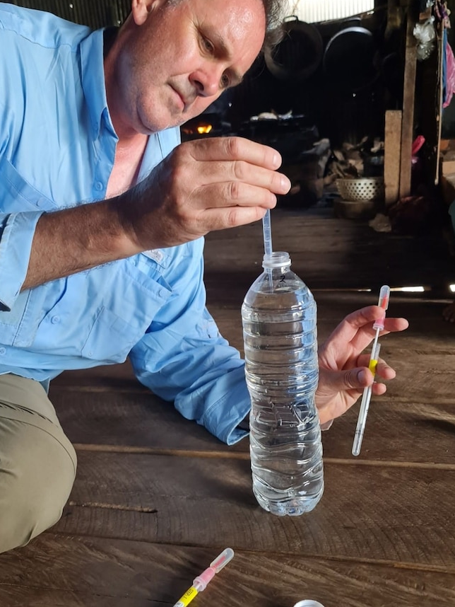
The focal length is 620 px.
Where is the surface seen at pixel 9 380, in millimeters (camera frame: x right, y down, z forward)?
(-473, 166, 1313)

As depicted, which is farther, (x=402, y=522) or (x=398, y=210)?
(x=398, y=210)

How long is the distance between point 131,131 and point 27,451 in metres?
0.81

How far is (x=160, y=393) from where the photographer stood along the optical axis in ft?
5.48

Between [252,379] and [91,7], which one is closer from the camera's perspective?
[252,379]

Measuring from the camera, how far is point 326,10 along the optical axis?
24.0 feet

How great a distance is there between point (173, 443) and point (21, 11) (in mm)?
1044

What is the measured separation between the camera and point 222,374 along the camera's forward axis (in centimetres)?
152

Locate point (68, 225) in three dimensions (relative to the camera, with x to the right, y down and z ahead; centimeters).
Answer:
(-25, -12, 95)

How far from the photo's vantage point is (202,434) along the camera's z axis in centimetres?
150

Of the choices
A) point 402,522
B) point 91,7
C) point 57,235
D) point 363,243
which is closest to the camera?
point 57,235

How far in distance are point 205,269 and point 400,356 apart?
160 centimetres

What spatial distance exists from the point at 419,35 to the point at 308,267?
1.84m

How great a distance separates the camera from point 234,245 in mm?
3578

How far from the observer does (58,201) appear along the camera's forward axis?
1.36 m

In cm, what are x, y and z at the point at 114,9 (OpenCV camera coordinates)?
(-106, -275, 576)

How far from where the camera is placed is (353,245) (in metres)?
3.47

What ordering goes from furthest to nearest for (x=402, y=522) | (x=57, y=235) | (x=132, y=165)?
1. (x=132, y=165)
2. (x=402, y=522)
3. (x=57, y=235)

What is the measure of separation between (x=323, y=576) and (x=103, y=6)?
594 centimetres

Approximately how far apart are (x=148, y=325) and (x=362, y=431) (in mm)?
585

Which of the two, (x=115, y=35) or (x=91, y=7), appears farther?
(x=91, y=7)

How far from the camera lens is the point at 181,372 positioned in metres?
1.60

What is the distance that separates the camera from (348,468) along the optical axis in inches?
52.0
